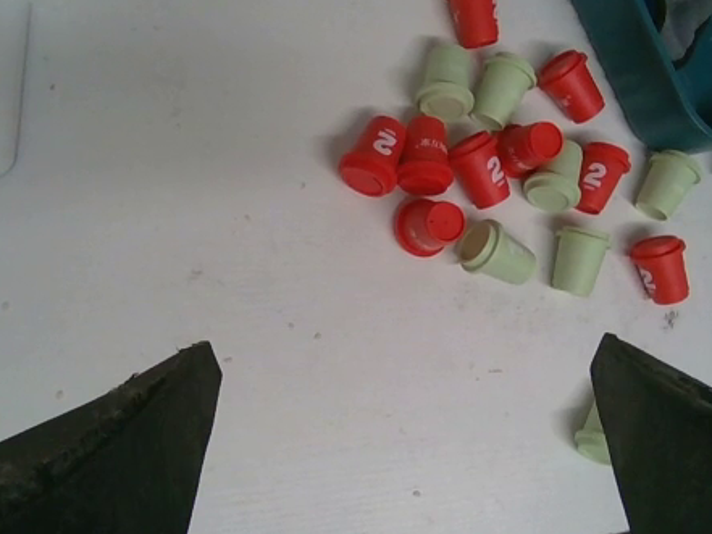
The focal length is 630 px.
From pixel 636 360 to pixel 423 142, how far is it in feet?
0.931

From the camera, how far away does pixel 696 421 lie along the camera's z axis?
0.097 m

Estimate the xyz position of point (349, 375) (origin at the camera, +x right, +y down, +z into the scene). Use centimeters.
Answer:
(-0.4, 6.5, 38.5)

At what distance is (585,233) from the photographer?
0.410 metres

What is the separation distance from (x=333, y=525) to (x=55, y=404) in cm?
17.0

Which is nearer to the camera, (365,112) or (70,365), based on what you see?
(70,365)

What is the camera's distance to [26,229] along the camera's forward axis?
340mm

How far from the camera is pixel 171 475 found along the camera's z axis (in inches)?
4.72

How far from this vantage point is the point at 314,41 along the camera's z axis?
1.309ft

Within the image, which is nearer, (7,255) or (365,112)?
(7,255)

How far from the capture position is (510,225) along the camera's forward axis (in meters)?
0.428

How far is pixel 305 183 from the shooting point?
389 mm

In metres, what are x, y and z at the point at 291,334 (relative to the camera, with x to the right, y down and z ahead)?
(-0.038, 0.040, 0.377)

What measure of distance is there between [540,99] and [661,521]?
38.3cm

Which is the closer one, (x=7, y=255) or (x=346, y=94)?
(x=7, y=255)

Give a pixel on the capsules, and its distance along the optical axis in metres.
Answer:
[522, 171], 0.419 metres

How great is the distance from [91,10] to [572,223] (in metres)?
0.336

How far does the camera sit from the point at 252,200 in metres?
0.378
